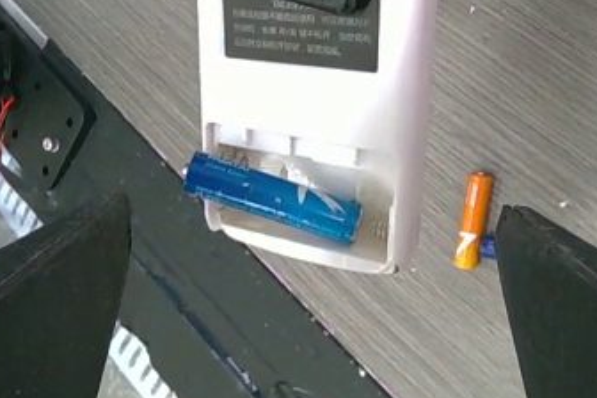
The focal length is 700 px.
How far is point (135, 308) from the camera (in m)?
0.423
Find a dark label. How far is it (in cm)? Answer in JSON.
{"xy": [263, 27], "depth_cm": 15.1}
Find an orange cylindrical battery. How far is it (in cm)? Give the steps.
Pixel: (473, 219)
Opposite edges: (465, 269), (482, 173)
Apparent size = √((482 - 465)² + (269 - 173)²) = 97 px
Actual size ≈ 4.3 cm
Depth = focal length × actual size / apparent size = 700 × 4.3 / 97 = 31.0 cm
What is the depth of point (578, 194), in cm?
29.1
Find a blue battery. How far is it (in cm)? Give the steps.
Pixel: (221, 182)
Opposite edges: (188, 171), (357, 225)
Apparent size = √((357 - 188)² + (225 - 171)²) = 177 px
Actual size ≈ 4.2 cm
Depth = focal length × actual size / apparent size = 700 × 4.2 / 177 = 16.6 cm
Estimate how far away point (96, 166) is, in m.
0.441
